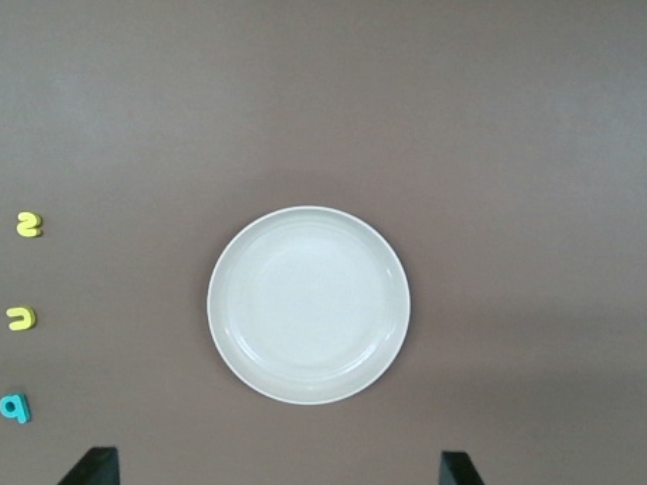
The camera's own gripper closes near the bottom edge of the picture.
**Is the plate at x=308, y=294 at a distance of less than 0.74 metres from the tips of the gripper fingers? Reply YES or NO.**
YES

